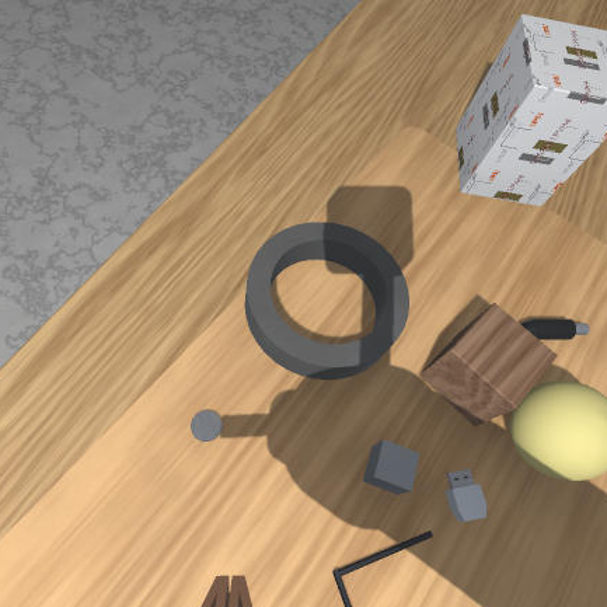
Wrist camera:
> Break down the path from the hand to the cube located at column 488, row 366 into its three gripper-frame parts. In millimeters, please. Count right and down and forward as positive.
(133, -19, 147)
> Which way must you shift to be aligned with the ball located at column 568, row 431: left or right?
right
> Should you shift left or right to be lined up with the hex key located at column 370, row 561?
right
